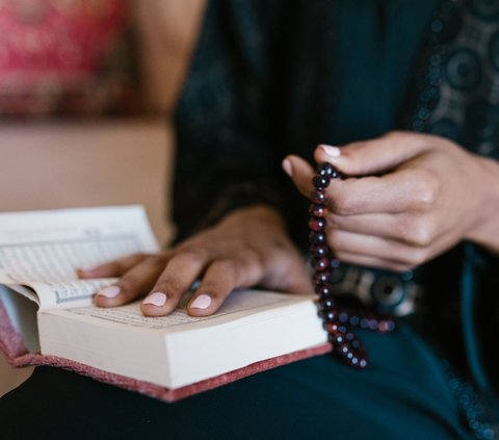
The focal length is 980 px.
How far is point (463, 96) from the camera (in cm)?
73.7
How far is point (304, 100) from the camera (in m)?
0.828
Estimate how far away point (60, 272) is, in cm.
61.7
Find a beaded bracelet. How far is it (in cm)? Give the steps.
Position in the image: (323, 285)
Opposite edges: (317, 166), (357, 366)
Apparent span = √((357 − 317)² + (366 − 166)²) = 204 px
Real span ≈ 12.5 cm
Distance = focal length × real span ÷ apparent span = 980 × 12.5 ÷ 204 = 60.0 cm
